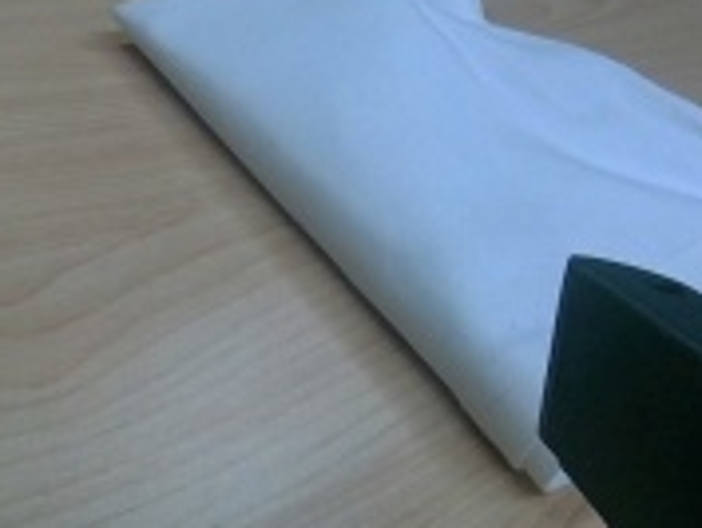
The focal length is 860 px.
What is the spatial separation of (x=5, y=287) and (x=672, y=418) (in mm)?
157

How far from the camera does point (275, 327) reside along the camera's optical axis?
0.221 metres

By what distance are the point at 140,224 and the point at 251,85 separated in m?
0.059

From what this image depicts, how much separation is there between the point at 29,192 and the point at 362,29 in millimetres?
121

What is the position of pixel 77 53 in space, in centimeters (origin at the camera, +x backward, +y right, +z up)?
(-28.5, -9.4, 7.3)

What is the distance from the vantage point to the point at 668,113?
32.0 centimetres

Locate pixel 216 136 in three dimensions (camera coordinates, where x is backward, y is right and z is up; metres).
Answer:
(-0.275, -0.044, 0.041)

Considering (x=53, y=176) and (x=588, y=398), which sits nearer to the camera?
(x=588, y=398)

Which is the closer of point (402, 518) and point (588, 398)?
point (588, 398)

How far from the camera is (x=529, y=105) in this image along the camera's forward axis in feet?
0.996

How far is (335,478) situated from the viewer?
0.636 ft

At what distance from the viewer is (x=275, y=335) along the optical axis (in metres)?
0.219

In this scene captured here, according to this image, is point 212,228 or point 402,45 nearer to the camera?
point 212,228

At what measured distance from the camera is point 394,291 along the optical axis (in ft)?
0.733

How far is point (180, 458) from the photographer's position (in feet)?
0.598

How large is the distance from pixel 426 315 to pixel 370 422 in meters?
0.029

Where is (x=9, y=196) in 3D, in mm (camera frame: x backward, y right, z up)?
(-221, -92, 18)

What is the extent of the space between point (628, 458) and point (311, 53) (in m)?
0.201

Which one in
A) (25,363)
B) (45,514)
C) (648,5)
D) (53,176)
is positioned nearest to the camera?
(45,514)

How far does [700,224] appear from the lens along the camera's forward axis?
275mm

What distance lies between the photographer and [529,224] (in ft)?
0.805

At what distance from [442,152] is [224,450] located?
0.367 ft

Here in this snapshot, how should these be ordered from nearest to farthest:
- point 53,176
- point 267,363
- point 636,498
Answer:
point 636,498 → point 267,363 → point 53,176
